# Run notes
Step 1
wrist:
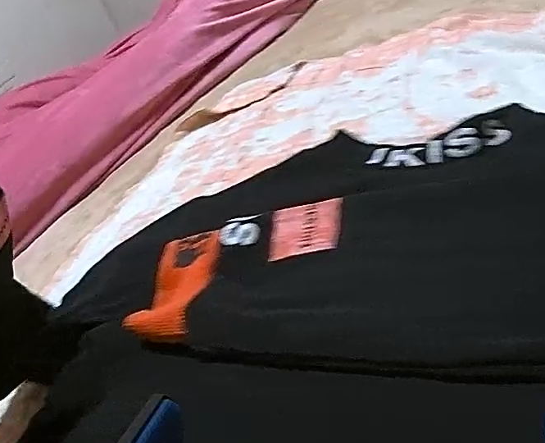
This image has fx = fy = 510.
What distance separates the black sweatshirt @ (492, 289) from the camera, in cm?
20.8cm

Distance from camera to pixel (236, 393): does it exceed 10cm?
yep

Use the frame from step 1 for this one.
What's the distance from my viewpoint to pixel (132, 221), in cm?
49.4cm

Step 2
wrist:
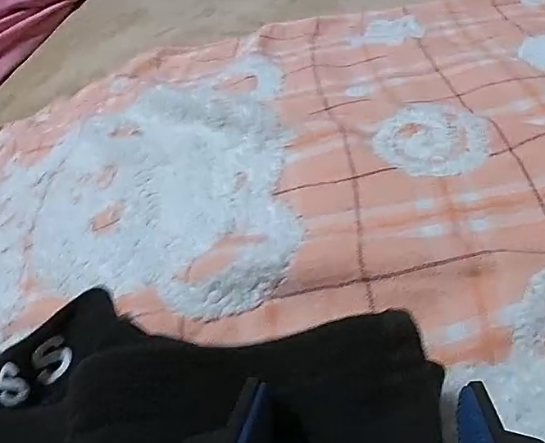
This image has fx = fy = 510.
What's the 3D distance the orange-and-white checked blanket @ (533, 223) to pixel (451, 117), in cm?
9.5cm

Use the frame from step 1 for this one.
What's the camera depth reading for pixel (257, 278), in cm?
29.3cm

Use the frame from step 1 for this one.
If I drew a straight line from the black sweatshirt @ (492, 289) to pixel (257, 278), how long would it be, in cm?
13.7cm

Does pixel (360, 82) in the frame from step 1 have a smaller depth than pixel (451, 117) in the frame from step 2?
nope

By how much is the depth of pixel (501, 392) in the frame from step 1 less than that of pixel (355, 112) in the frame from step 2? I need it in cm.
12.4cm

